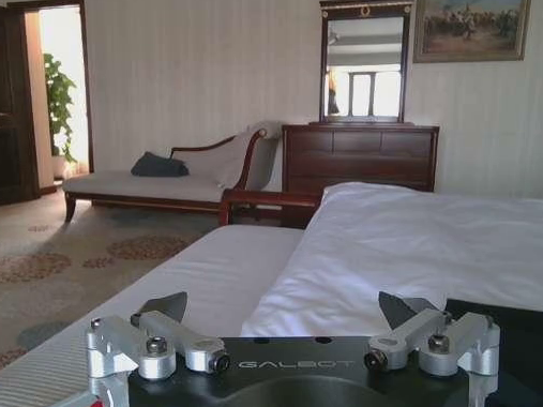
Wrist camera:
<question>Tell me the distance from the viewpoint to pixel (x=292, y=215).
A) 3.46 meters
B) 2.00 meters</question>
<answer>A)</answer>
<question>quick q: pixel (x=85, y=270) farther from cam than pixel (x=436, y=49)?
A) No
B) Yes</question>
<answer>A)</answer>
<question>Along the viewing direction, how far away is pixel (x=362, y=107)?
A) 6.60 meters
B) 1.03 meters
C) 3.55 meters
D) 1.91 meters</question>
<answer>C)</answer>
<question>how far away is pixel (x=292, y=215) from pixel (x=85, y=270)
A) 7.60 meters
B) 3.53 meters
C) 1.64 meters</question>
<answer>C)</answer>
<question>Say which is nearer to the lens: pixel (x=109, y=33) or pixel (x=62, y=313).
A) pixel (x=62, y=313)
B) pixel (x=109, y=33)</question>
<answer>A)</answer>
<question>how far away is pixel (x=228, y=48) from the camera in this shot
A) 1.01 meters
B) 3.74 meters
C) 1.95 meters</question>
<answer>B)</answer>
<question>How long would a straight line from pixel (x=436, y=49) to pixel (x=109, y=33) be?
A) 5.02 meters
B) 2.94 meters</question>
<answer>B)</answer>
